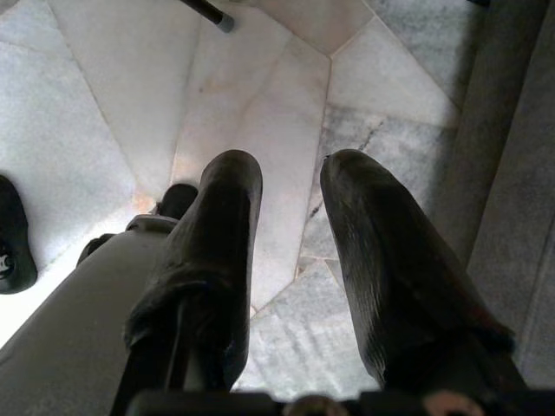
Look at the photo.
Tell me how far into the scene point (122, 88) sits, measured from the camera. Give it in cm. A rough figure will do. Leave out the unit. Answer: 59
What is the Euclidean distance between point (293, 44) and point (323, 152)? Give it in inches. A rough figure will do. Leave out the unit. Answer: 8
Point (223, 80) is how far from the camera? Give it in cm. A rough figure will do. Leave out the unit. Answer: 61
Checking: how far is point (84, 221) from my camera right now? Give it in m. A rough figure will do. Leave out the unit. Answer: 0.61
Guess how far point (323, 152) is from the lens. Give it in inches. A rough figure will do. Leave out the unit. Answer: 26
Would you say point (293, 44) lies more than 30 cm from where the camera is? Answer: Yep
